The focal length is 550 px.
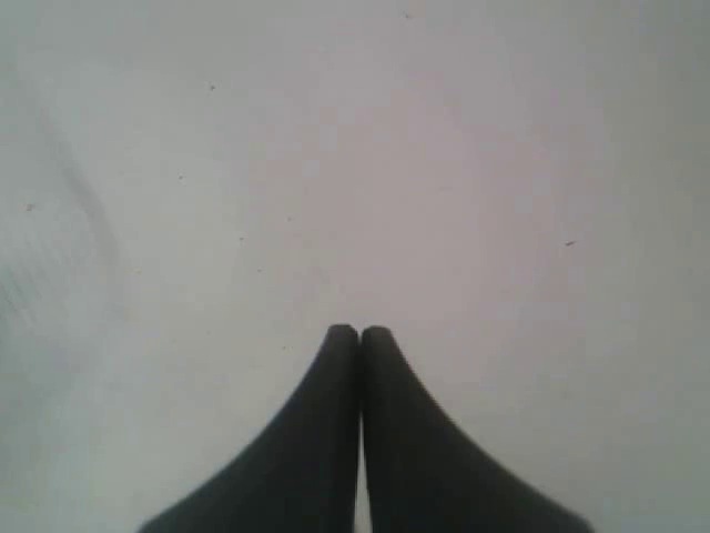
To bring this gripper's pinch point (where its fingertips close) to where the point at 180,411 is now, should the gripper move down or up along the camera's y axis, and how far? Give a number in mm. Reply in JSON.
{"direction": "down", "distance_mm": 58}

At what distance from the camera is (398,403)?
3.37 inches

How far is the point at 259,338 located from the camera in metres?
0.298

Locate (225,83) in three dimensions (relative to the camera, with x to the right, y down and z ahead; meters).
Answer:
(-0.066, -0.082, 0.282)

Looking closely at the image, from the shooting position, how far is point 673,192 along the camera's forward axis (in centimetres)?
30.5

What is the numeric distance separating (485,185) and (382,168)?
0.057m

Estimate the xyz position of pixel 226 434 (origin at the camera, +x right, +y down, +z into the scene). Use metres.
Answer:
(-0.070, 0.105, 0.302)

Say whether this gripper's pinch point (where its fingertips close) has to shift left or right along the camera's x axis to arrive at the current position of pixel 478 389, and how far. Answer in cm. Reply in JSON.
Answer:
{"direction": "right", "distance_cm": 6.9}

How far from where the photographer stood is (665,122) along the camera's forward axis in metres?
0.301

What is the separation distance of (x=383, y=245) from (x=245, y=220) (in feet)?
0.246

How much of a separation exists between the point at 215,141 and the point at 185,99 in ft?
0.084

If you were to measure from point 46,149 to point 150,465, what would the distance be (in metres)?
0.176

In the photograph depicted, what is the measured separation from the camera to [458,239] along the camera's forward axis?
30.0 centimetres

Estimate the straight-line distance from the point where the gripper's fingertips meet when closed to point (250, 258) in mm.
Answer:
184

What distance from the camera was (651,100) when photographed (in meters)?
0.299

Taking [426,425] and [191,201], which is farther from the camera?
[191,201]

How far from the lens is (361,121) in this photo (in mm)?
289

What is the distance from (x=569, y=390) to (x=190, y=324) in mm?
215

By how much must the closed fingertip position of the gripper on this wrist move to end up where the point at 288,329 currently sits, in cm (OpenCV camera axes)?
(-3.7, 1.3, 17.8)

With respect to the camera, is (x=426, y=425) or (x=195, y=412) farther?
(x=195, y=412)

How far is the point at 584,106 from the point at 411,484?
0.915ft

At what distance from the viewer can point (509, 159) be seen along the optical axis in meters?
0.297

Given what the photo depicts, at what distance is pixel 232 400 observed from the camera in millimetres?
301

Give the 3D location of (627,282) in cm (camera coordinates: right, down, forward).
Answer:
(15.3, 2.2, 30.9)
